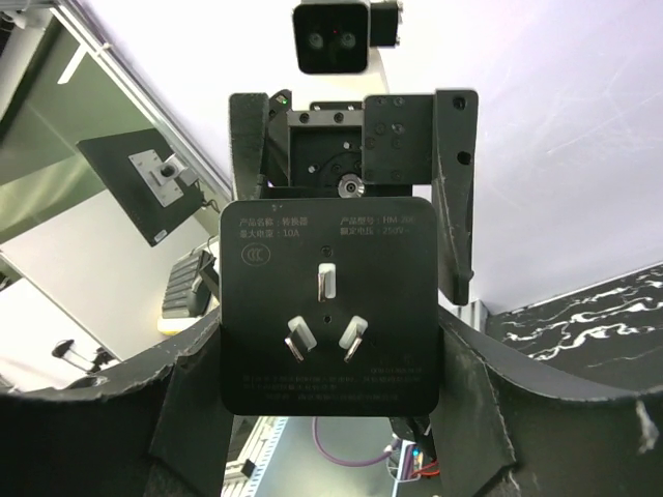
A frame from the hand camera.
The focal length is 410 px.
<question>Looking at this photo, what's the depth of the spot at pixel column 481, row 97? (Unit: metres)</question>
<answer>0.605 metres</answer>
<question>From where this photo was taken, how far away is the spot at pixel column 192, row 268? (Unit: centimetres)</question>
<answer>90.0 centimetres</answer>
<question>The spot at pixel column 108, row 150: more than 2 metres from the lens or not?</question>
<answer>no</answer>
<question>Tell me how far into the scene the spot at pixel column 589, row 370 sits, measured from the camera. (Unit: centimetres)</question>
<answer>53.3 centimetres</answer>
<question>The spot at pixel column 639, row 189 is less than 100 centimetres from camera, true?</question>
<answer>yes</answer>
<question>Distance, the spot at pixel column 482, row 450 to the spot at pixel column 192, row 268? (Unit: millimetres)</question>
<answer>890 millimetres</answer>
